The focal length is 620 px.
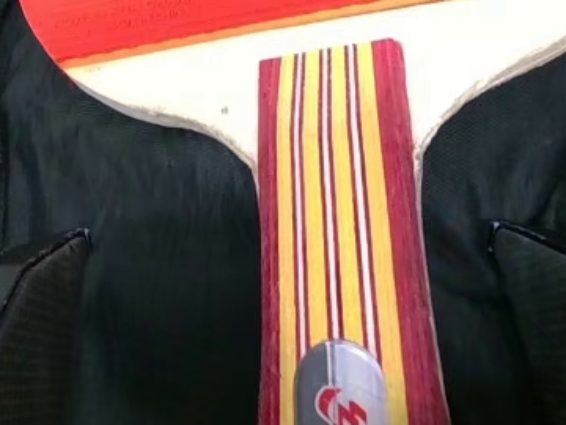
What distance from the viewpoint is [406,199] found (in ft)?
0.318

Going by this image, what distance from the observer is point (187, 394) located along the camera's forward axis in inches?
4.04

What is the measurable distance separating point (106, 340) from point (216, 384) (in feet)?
0.073

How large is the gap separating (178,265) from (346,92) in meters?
0.044

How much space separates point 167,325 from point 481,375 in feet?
0.172

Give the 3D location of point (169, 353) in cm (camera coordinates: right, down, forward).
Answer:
(-2.0, 2.4, 10.6)

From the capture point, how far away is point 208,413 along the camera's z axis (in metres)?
0.101

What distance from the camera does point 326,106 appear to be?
101mm

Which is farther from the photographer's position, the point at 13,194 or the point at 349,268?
the point at 13,194

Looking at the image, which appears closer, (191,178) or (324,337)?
(324,337)

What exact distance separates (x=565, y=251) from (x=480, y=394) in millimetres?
28

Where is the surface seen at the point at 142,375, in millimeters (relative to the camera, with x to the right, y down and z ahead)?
(-24, 28, 105)

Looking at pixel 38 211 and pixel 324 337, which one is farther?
pixel 38 211

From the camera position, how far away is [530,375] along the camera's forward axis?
99 millimetres

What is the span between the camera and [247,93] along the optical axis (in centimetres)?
10.7

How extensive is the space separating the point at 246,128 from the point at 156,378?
4.5cm

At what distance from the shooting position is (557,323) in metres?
0.086

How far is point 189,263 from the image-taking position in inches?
4.52

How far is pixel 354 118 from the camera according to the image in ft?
0.328

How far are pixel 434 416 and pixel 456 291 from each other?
0.089 ft

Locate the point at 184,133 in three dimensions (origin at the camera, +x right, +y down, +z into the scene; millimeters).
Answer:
(-20, -16, 126)
